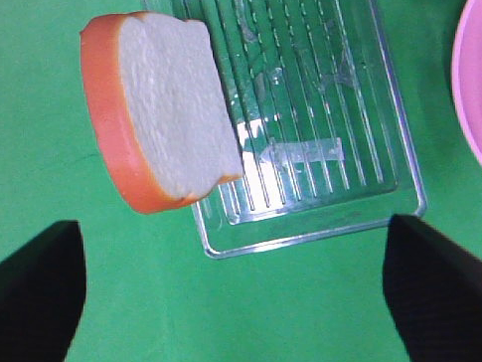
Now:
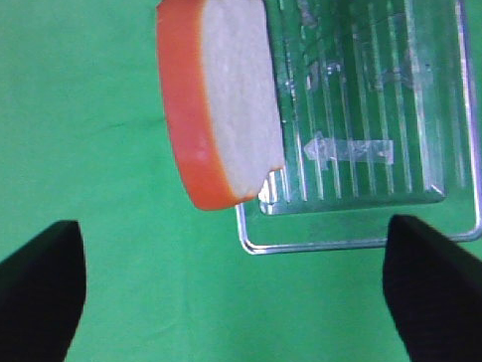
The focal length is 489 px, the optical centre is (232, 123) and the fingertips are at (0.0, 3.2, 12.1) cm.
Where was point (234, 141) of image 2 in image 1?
[163, 145]
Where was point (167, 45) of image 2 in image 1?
[89, 64]
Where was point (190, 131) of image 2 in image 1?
[115, 139]
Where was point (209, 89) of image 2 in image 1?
[129, 98]
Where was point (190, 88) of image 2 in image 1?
[110, 99]
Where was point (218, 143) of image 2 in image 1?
[143, 146]
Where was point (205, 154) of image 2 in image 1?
[131, 158]
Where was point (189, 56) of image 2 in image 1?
[107, 70]
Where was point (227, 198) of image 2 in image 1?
[159, 197]
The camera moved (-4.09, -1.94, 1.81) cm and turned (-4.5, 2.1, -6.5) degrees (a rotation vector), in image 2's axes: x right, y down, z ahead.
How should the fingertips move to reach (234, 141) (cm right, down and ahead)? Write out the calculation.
Same point in image 1: (163, 145)
Lens distortion: small
Without the rotation = (163, 145) rotated by (4.5, -2.1, 6.5) degrees = (145, 98)
Disparity in x = 145 - 234 = -89 px
Pixels from centre = 145 - 232 = -87 px
Depth = (focal length · move right - pixels from centre · move ahead) / disparity = (489 · (-4.09) - (-87) · 1.81) / (-89) = (-2000.01 - (-157.47)) / (-89) = -1842.54 / (-89) = 20.7 cm
Right of the camera = (x - centre x) · depth / focal length = (234 - 232) · 20.7 / 489 = 0.1 cm
Down from the camera = (y - centre y) · depth / focal length = (141 - 123) · 20.7 / 489 = 0.8 cm
Offset = (right, down, depth) - fingertips = (0.1, 0.8, 20.7) - (0.0, 3.2, 12.1) = (0.1, -2.4, 8.6) cm
Would closing now pinch that exact spot? no
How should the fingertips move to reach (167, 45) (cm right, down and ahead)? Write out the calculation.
Same point in image 1: (89, 64)
Lens distortion: small
Without the rotation = (89, 64) rotated by (4.5, -2.1, 6.5) degrees = (77, 6)
Disparity in x = 77 - 167 = -90 px
Pixels from centre = 77 - 232 = -155 px
Depth = (focal length · move right - pixels from centre · move ahead) / disparity = (489 · (-4.09) - (-155) · 1.81) / (-90) = (-2000.01 - (-280.55)) / (-90) = -1719.46 / (-90) = 19.1 cm
Right of the camera = (x - centre x) · depth / focal length = (167 - 232) · 19.1 / 489 = -2.5 cm
Down from the camera = (y - centre y) · depth / focal length = (45 - 123) · 19.1 / 489 = -3.0 cm
Offset = (right, down, depth) - fingertips = (-2.5, -3.0, 19.1) - (0.0, 3.2, 12.1) = (-2.5, -6.2, 7.0) cm
Would closing now pinch that exact spot? no
